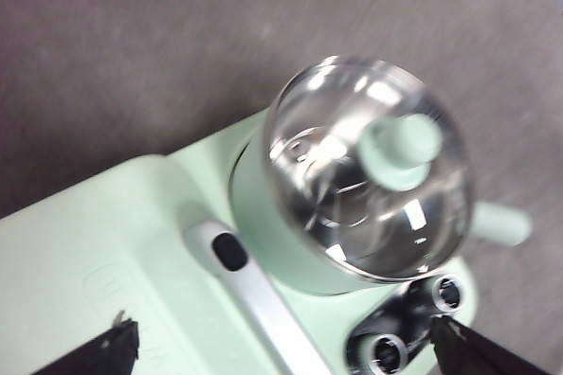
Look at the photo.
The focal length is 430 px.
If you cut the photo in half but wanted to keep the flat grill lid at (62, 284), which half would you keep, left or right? left
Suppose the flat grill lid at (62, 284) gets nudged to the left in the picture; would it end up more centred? no
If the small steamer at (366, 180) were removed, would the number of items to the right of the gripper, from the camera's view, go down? yes
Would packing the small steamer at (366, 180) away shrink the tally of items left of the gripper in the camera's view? no
